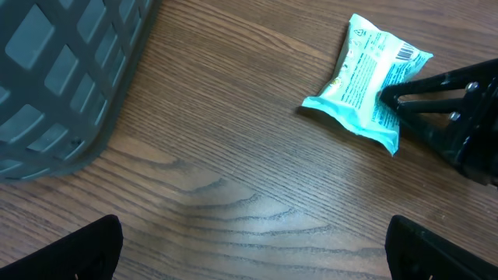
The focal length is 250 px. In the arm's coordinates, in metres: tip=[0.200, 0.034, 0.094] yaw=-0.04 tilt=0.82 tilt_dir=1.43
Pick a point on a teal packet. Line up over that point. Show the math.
Teal packet: pixel (381, 61)
Where the gripper would land: (233, 232)
Gap right in the picture ≈ 0.129 m
Gap up in the picture ≈ 0.146 m
Picture right, in the arm's axes = (cos(yaw), sin(yaw)) = (cos(-0.04), sin(-0.04)) = (0.999, -0.040)
Picture up, in the arm's axes = (-sin(yaw), cos(yaw)) = (0.040, 0.999)
Move = gap right * picture right + gap up * picture up = 0.129 * (0.999, -0.040) + 0.146 * (0.040, 0.999) = (0.135, 0.141) m
Target = tip + move = (0.200, 0.034) + (0.135, 0.141) = (0.335, 0.175) m
Distance to move = sqrt(0.135^2 + 0.141^2) = 0.195 m
Lined up before moving (within 0.02 m)? 0.195 >= 0.02, so no
